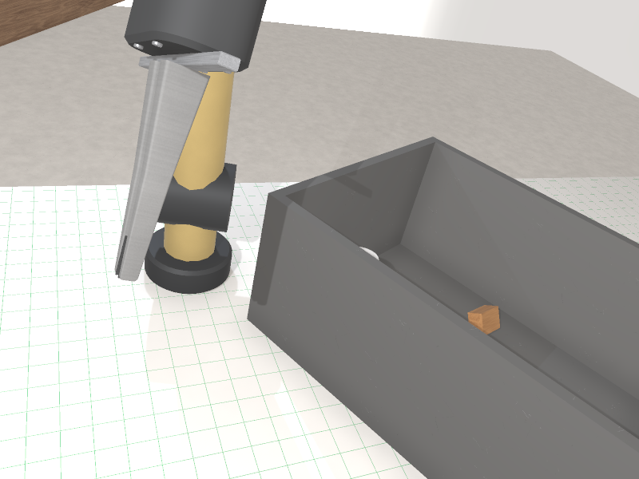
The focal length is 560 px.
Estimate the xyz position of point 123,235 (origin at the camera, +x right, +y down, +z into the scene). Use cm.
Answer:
(-10.9, -0.2, 31.2)

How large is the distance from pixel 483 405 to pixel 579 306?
0.292 metres

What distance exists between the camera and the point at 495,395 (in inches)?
17.26

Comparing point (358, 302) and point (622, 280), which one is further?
point (622, 280)

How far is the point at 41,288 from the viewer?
62.0 centimetres

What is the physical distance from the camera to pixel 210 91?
52.9 centimetres

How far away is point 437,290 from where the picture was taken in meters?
0.756

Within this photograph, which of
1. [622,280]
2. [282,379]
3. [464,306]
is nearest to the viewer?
[282,379]

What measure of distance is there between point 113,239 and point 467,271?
468 millimetres

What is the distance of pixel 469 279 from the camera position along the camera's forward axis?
0.768m

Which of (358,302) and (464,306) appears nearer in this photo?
(358,302)

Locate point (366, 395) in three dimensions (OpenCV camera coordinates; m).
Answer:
(0.045, 0.151, 0.544)

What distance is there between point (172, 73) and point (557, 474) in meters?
0.389

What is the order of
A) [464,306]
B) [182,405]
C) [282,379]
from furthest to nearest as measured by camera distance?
[464,306], [282,379], [182,405]

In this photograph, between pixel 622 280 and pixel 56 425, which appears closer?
pixel 56 425

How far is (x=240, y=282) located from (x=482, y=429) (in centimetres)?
34.6

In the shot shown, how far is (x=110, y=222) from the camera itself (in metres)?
0.741

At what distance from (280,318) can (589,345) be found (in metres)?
0.379

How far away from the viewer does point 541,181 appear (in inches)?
44.23

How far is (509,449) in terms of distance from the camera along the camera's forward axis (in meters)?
0.446

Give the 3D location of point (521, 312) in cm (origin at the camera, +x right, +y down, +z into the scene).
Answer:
(26.2, 9.5, 73.0)

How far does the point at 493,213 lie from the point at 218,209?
347mm

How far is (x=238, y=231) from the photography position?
30.71 inches
